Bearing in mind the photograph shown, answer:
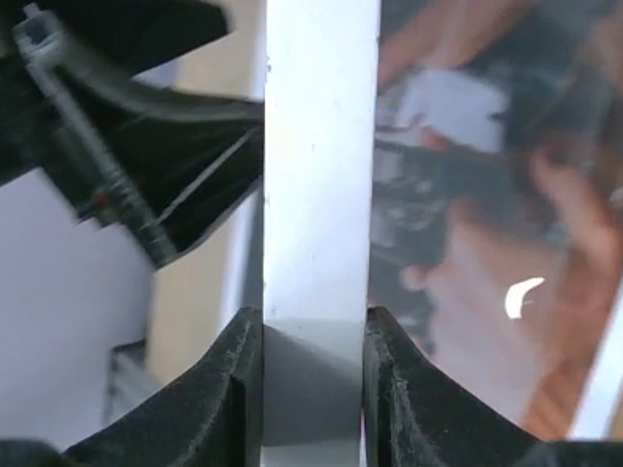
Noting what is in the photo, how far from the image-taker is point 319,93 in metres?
0.12

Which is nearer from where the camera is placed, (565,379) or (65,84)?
(65,84)

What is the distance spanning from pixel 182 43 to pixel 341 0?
22.4cm

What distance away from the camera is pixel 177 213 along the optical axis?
25.2 centimetres

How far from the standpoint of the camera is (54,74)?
0.623ft

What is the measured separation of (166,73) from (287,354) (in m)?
0.47

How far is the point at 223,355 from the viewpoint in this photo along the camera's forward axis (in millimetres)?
112

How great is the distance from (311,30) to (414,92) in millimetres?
286

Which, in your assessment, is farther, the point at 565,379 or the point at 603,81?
the point at 565,379

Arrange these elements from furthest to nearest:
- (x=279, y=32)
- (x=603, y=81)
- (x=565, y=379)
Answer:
(x=565, y=379) > (x=603, y=81) > (x=279, y=32)

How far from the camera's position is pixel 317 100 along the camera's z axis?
0.12m

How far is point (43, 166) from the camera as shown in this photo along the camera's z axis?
9.48 inches

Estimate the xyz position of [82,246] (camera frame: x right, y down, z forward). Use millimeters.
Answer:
(-199, 12, 600)

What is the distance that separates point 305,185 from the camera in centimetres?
12.5

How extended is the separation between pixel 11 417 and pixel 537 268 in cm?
49.3

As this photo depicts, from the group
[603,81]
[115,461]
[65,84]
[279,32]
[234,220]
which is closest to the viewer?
[115,461]

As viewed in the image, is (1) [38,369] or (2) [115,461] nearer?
(2) [115,461]

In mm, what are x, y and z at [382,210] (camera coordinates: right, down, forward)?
(44, -14, 424)

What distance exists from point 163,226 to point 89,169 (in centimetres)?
3.2

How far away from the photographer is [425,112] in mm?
393

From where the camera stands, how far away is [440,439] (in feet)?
0.25

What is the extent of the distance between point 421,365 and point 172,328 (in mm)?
528

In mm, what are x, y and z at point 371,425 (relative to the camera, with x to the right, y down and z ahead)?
(11, 34, 121)
